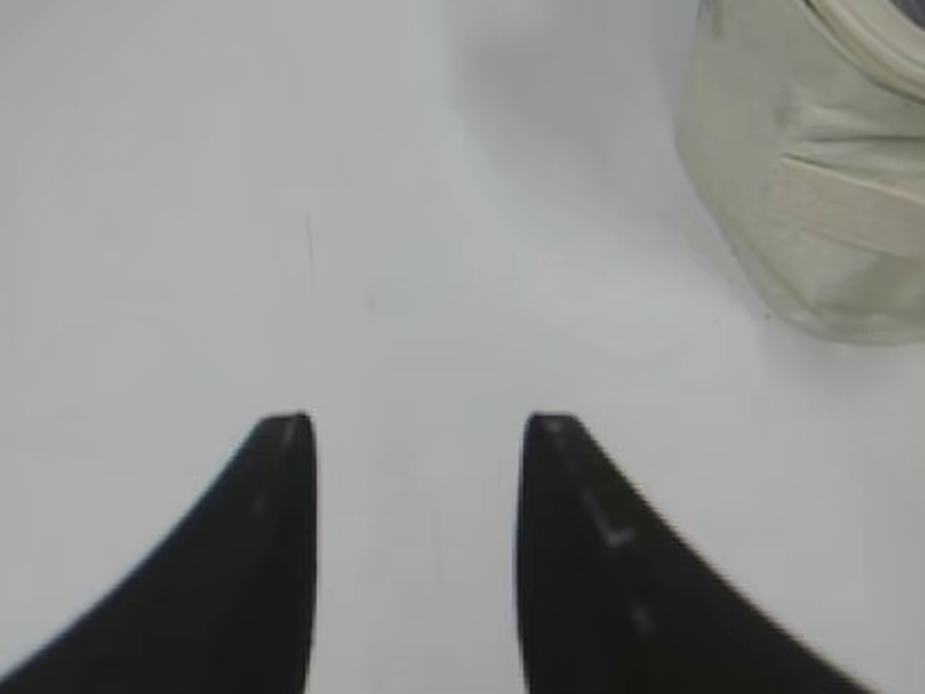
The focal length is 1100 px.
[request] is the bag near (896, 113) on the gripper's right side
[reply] Yes
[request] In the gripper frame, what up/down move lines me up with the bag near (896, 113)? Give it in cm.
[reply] Down by 3.4 centimetres
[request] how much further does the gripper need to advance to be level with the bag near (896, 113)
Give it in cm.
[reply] 25.8 centimetres
